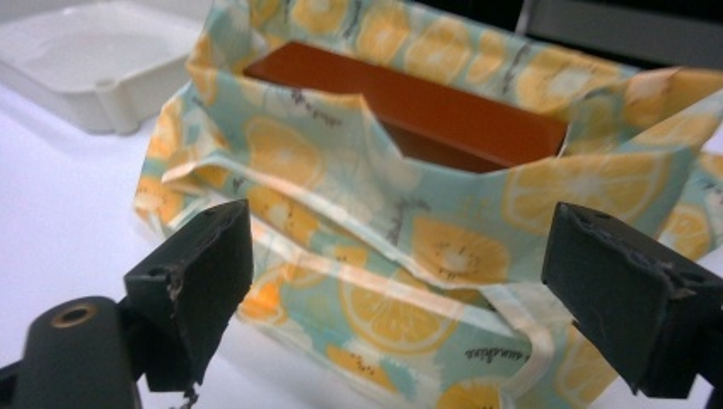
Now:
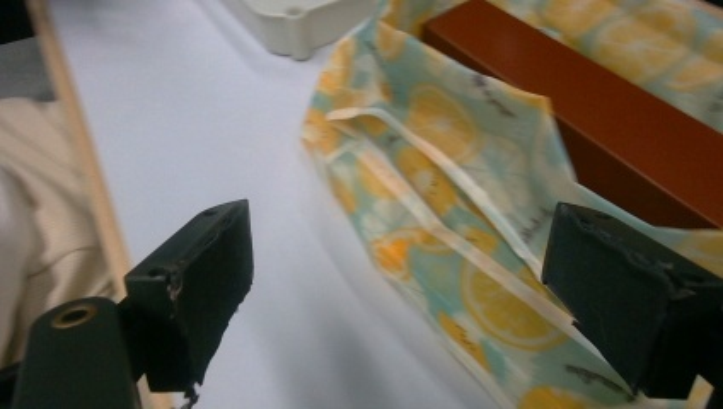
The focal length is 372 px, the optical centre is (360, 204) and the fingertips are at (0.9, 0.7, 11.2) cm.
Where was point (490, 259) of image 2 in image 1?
[364, 272]
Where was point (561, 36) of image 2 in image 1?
[377, 63]
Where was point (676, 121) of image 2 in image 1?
[481, 104]
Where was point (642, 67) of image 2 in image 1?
[444, 72]
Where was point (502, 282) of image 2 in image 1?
[382, 290]
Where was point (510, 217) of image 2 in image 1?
[373, 224]
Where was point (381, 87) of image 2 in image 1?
[214, 136]
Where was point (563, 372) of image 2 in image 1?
[466, 360]
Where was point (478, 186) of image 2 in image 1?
[333, 204]
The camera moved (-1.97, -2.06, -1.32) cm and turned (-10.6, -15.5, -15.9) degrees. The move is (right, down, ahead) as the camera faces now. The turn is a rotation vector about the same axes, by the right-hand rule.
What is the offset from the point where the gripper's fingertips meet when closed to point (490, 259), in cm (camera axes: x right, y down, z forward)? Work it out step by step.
In image 1: (364, 272)
Lens distortion: small
Corrected for the turn = (364, 272) rotated by (10.6, 15.5, 15.9) degrees = (456, 217)
Shift in y = 217 − 259 = -42 px
Pixels from centre = 217 − 204 = 13 px
Depth = (focal length × move down − pixels from centre × move ahead) / shift = (372 × (-2.06) − 13 × (-1.32)) / (-42) = (-766.32 − (-17.16)) / (-42) = -749.16 / (-42) = 17.8 cm
Right of the camera = (x − centre x) × depth / focal length = (490 − 360) × 17.8 / 372 = 6.2 cm
Down from the camera = (y − centre y) × depth / focal length = (259 − 204) × 17.8 / 372 = 2.6 cm
Offset = (right, down, depth) − fingertips = (6.2, 2.6, 17.8) − (0.9, 0.7, 11.2) = (5.3, 1.9, 6.6) cm
Between the fingers? no
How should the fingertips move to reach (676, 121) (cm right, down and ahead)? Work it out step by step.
In image 1: (481, 104)
Lens distortion: small
Corrected for the turn = (481, 104) rotated by (10.6, 15.5, 15.9) degrees = (660, 66)
Shift in y = 66 − 121 = -55 px
Pixels from centre = 66 − 204 = -138 px
Depth = (focal length × move down − pixels from centre × move ahead) / shift = (372 × (-2.06) − (-138) × (-1.32)) / (-55) = (-766.32 − 182.16) / (-55) = -948.48 / (-55) = 17.2 cm
Right of the camera = (x − centre x) × depth / focal length = (676 − 360) × 17.2 / 372 = 14.6 cm
Down from the camera = (y − centre y) × depth / focal length = (121 − 204) × 17.2 / 372 = -3.8 cm
Offset = (right, down, depth) − fingertips = (14.6, -3.8, 17.2) − (0.9, 0.7, 11.2) = (13.7, -4.5, 6.0) cm
Between the fingers? no
